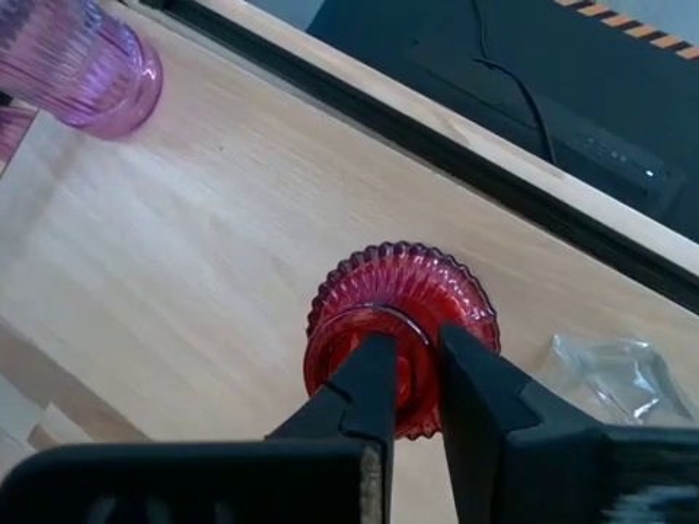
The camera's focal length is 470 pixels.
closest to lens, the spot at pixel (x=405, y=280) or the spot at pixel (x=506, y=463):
spot at pixel (x=506, y=463)
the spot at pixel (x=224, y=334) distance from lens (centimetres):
25.0
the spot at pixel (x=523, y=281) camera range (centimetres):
21.6
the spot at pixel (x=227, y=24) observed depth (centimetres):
42.5
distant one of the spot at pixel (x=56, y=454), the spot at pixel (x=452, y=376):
spot at pixel (x=452, y=376)
